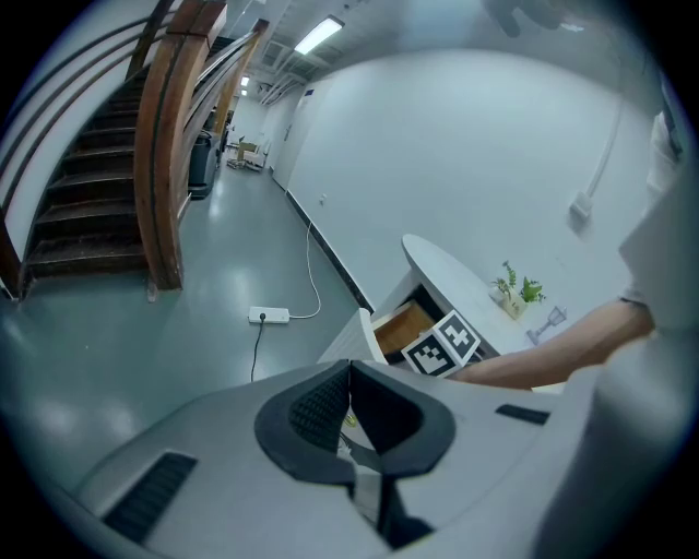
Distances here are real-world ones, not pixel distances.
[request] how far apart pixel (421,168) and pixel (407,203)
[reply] Around 24.3cm
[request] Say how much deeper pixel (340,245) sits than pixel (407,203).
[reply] Around 53.7cm
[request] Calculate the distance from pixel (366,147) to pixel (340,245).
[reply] Around 90.1cm
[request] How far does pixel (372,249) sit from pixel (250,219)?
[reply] Around 131.7cm
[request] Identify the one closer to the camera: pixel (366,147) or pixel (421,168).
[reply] Pixel (421,168)
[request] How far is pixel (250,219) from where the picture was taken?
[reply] Around 153.8cm
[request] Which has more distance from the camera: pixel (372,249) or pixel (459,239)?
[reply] Pixel (372,249)
